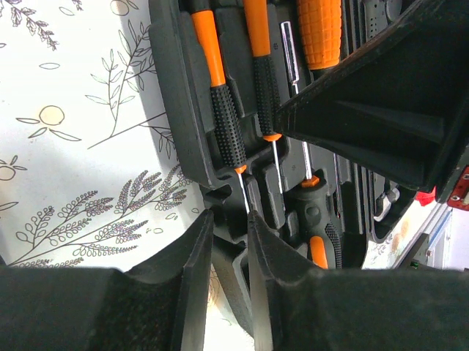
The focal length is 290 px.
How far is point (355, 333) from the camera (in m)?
0.030
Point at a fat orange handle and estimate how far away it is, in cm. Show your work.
Location: (319, 16)
Endpoints: (301, 35), (340, 35)
Apparent size = 340 - 301 = 39 px
Real size: about 2.4 cm
Depth = focal length * real size / apparent size = 290 * 2.4 / 39 = 17.8 cm
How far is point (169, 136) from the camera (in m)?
0.148
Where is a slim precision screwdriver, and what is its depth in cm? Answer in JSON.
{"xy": [230, 142], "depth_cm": 14.2}
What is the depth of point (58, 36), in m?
0.110
